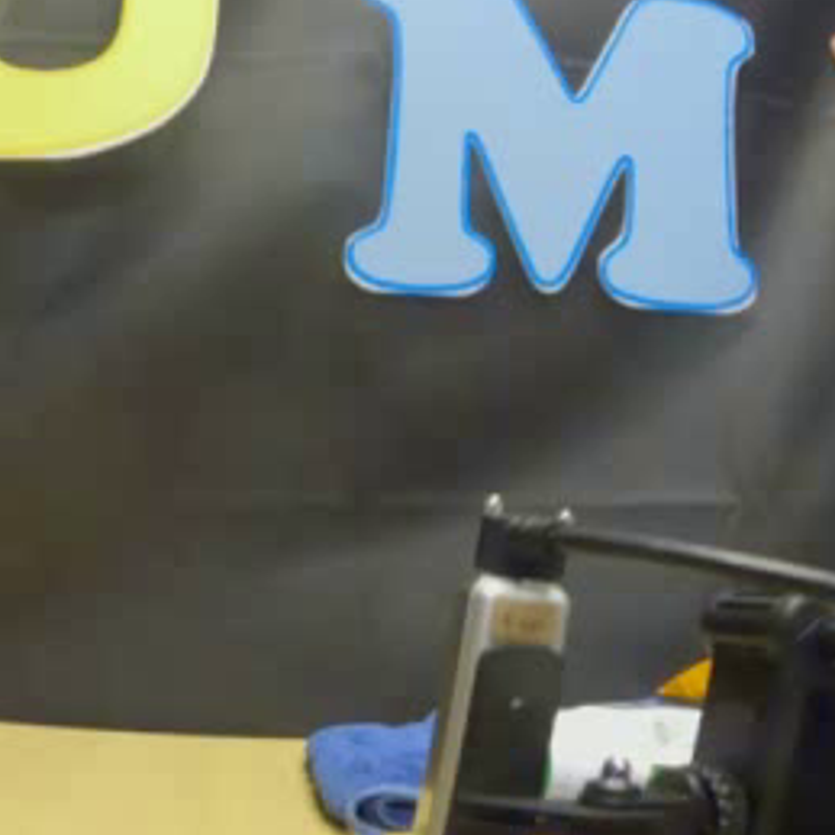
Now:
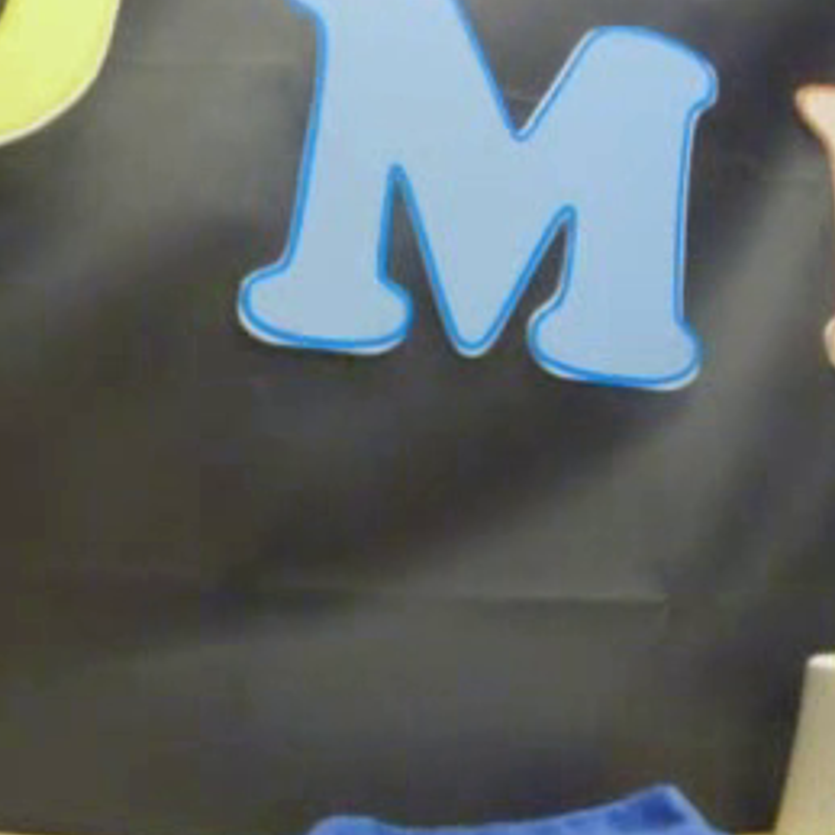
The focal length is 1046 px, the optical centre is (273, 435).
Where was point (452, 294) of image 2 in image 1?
[530, 241]
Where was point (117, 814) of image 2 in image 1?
[263, 711]
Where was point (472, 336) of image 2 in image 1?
[549, 276]
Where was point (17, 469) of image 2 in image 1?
[167, 413]
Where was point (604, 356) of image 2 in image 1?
[669, 286]
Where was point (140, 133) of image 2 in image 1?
[245, 119]
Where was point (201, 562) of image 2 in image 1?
[330, 484]
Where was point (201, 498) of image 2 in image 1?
[326, 429]
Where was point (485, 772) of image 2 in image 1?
[588, 662]
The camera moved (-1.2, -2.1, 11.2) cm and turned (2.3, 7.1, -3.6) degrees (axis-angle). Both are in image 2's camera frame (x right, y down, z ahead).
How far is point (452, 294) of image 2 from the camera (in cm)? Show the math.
Match in image 1: (530, 241)
Lens distortion: too large to triangulate
Depth by eye ≈ 70.4 cm
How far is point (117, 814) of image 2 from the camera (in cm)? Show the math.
Match in image 1: (263, 711)
Lens distortion: too large to triangulate
Depth by eye ≈ 64.8 cm
